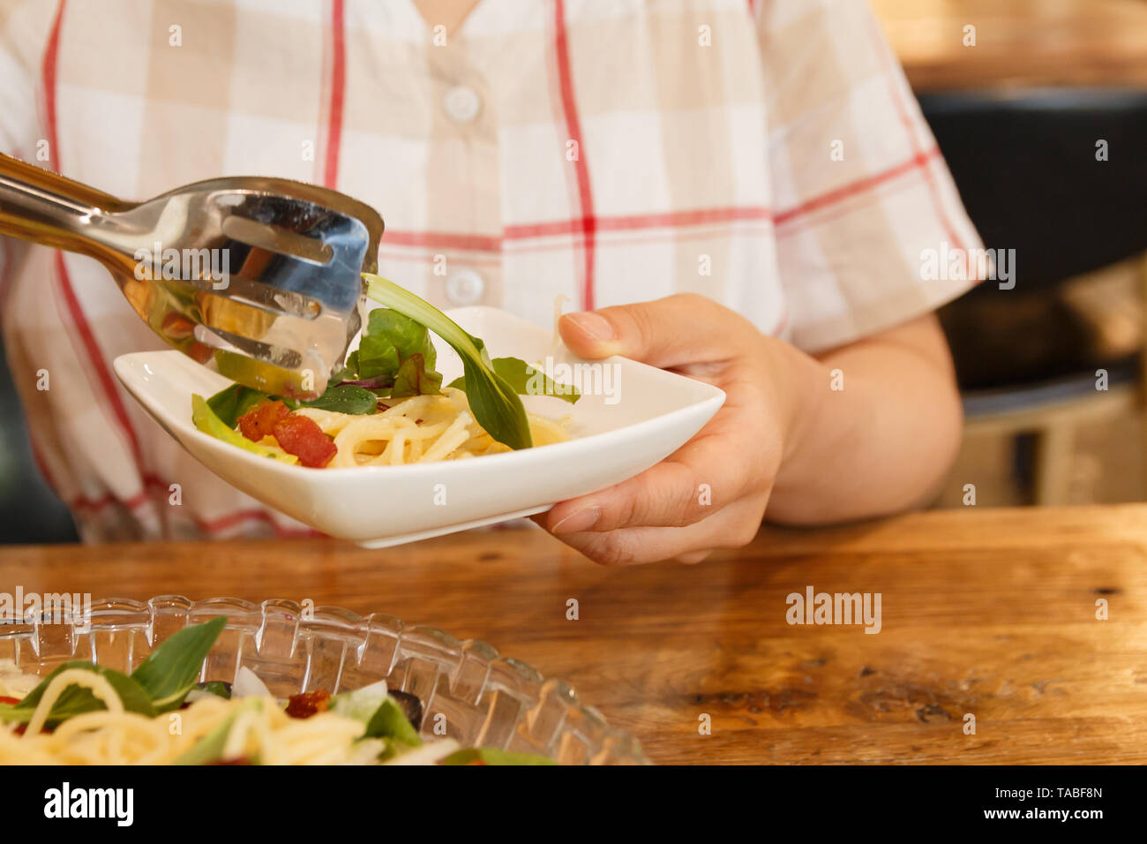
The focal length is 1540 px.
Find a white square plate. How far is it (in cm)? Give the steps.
Location: (468, 487)
Opposite edges: (193, 455), (721, 404)
Size in pixels = √((721 − 193)² + (455 − 404)²) = 530 px
Real size ≈ 14.5 cm
Depth = focal length × real size / size in pixels = 1540 × 14.5 / 530 = 42.1 cm
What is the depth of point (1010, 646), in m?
0.510
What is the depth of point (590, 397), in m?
0.488
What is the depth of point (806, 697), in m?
0.480
